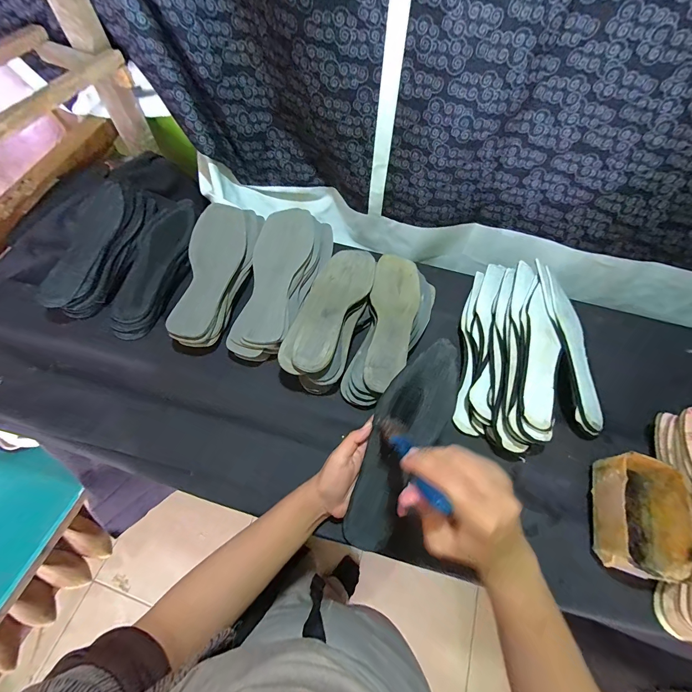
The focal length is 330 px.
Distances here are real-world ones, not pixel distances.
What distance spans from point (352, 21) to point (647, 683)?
1.179 metres

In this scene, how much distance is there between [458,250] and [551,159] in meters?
0.254

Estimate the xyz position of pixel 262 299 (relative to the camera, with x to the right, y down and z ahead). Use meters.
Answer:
(-0.127, -0.071, 0.506)

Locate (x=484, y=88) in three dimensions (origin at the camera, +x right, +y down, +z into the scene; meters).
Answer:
(0.210, -0.390, 0.505)

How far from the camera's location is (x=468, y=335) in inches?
20.77

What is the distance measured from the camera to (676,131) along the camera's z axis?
511 mm

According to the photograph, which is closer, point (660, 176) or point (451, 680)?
point (660, 176)

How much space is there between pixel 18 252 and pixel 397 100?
2.339 feet

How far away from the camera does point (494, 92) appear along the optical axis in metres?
0.508

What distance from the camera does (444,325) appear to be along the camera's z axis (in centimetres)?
56.9

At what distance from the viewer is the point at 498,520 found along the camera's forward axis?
222 millimetres

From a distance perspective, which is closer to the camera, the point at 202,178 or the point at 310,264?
the point at 310,264

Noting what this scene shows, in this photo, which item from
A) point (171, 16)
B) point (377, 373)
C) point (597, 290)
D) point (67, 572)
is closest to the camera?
point (377, 373)

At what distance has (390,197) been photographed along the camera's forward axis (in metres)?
0.692

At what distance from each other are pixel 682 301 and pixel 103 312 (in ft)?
3.942

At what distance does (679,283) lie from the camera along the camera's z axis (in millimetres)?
747

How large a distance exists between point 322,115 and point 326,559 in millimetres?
1298

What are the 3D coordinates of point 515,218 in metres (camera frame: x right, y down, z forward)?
(0.360, -0.270, 0.705)

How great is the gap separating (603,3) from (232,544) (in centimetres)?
80.9

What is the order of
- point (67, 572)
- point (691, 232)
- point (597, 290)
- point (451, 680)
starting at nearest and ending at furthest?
point (691, 232) → point (597, 290) → point (67, 572) → point (451, 680)

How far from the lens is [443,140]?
57.3 cm

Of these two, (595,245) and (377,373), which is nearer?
(377,373)

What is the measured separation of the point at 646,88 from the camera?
19.02 inches
